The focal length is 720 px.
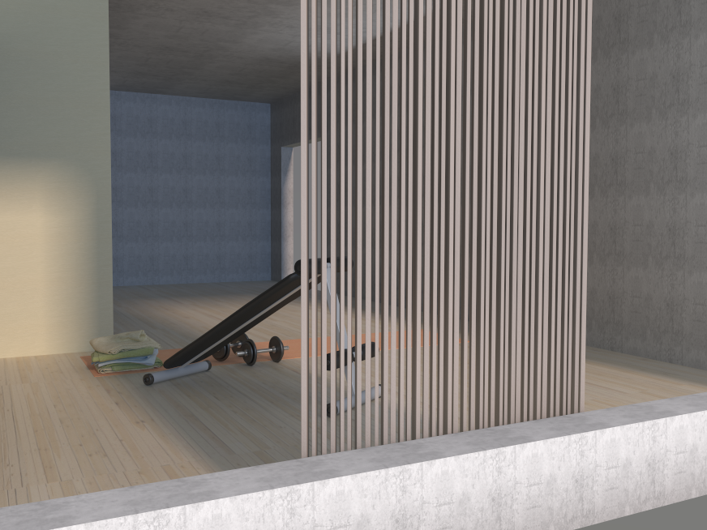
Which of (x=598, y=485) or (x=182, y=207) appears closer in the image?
(x=598, y=485)

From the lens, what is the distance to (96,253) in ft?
16.9

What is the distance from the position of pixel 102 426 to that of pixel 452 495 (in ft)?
6.15

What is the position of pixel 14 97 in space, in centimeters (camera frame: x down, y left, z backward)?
(-113, 229, -486)

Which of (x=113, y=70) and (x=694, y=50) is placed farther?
(x=113, y=70)

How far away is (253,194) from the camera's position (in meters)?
11.2

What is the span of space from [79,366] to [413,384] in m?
3.06

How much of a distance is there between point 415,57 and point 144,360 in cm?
297

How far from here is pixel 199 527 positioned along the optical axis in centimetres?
174

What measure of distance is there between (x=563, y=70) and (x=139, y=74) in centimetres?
758

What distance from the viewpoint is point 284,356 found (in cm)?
496

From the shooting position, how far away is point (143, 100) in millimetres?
10336

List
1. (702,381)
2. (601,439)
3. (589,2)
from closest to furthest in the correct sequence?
(601,439) → (589,2) → (702,381)

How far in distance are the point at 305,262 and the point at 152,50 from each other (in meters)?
6.47

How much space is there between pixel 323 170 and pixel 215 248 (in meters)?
9.10

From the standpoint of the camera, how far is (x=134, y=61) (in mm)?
8307

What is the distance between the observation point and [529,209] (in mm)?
2412

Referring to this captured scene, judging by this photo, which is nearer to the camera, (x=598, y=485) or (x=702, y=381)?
(x=598, y=485)

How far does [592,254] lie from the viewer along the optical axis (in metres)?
5.35

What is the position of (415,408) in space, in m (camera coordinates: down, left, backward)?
(0.45, -0.19, -2.26)

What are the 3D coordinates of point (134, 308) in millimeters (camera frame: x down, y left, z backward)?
(463, 2334, -7711)

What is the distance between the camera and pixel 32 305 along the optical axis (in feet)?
16.4

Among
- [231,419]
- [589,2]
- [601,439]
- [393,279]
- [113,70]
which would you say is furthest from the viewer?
[113,70]
